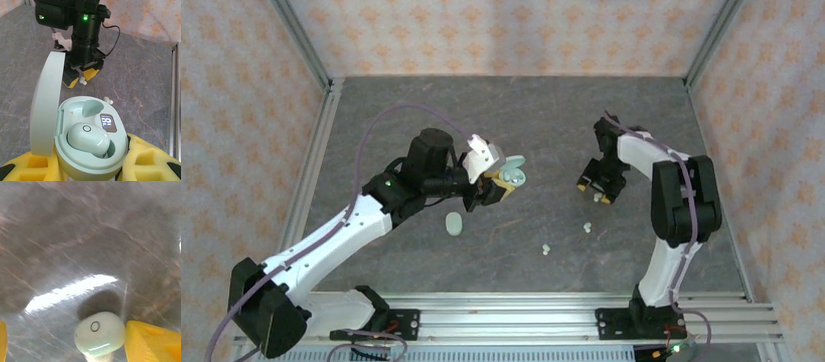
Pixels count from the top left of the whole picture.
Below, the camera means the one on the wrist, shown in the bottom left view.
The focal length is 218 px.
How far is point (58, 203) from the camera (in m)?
0.073
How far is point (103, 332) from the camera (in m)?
0.087
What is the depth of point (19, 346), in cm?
11.0
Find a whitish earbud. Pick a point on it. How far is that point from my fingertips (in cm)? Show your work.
Where the fingertips would meet: at (66, 331), depth ≈ 9.3 cm
Whitish earbud: at (99, 336), depth ≈ 8.7 cm
Ahead = object depth - fingertip depth = 8.7 - 9.3 = -0.6 cm
Right of the fingertips ≈ 1.3 cm
Down from the fingertips ≈ -0.1 cm
Straight-line distance = √(ahead² + right² + down²) = √((-0.6)² + 1.3² + (-0.1)²) = 1.4 cm
